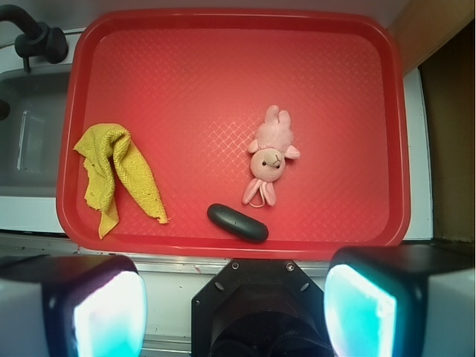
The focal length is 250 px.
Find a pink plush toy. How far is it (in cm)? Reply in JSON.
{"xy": [270, 152], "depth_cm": 27.5}
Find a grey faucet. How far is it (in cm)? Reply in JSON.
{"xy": [33, 33], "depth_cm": 29.1}
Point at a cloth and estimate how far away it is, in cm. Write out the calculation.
Location: (137, 177)
Edges: (86, 189), (150, 167)
Apparent size = √((150 − 86)² + (189 − 167)²) = 68 px
Physical size ≈ 8.4 cm
Depth = focal length × physical size / apparent size = 250 × 8.4 / 68 = 30.9 cm
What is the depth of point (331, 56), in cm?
30.9
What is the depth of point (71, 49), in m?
0.328
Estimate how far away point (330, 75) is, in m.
0.307
